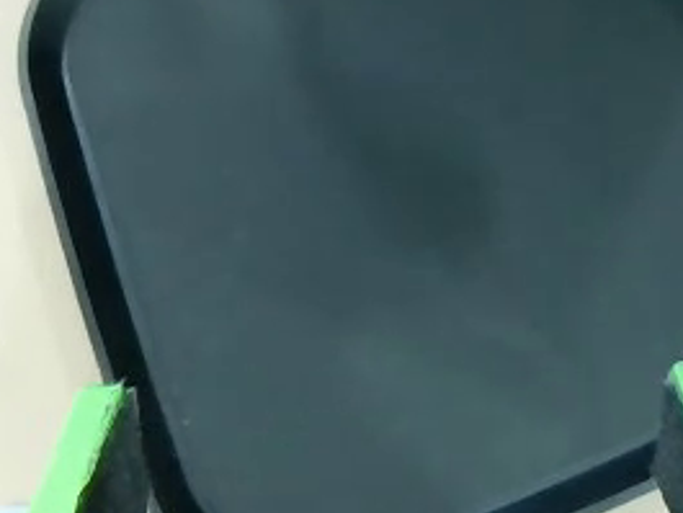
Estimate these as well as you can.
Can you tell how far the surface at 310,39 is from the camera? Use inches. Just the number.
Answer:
13.3
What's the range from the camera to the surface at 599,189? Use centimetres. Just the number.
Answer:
32.7
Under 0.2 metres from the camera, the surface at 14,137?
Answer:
No
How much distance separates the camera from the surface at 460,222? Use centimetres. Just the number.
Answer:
32.6
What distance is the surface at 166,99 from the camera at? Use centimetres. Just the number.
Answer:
33.4
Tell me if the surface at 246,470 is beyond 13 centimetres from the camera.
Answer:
Yes
